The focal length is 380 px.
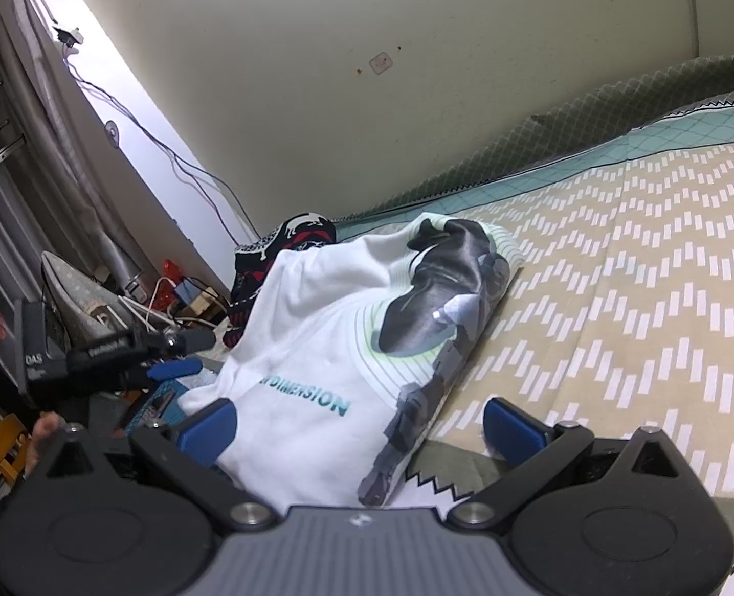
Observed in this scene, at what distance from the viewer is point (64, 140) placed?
848 millimetres

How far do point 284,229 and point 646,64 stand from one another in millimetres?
579

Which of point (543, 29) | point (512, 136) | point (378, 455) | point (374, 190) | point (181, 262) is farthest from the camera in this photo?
point (181, 262)

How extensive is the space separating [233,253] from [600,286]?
2.831ft

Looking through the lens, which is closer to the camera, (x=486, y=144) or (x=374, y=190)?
(x=486, y=144)

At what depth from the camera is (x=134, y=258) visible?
1.093 m

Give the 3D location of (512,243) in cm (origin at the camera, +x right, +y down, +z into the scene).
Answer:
(9.7, -3.7, 23.9)

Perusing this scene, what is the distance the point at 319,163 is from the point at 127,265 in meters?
0.833

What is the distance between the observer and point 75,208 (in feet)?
3.326

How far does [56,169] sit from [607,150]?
1569mm

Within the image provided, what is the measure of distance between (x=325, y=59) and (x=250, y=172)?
34.8 cm

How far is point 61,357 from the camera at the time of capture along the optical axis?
219 millimetres

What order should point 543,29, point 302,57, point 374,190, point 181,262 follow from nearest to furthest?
point 543,29, point 302,57, point 374,190, point 181,262

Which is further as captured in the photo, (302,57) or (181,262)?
(181,262)

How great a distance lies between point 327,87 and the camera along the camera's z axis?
1.764ft

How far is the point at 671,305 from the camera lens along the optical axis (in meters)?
0.128

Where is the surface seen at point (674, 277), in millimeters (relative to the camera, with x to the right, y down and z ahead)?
(147, -12, 139)

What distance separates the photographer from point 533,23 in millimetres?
321

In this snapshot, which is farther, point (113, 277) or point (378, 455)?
point (113, 277)

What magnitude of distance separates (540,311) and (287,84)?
1.909 ft

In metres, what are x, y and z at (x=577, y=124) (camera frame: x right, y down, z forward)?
(0.236, -0.198, 0.350)

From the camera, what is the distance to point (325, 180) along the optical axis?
680 millimetres

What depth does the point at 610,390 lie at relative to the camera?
4.89 inches
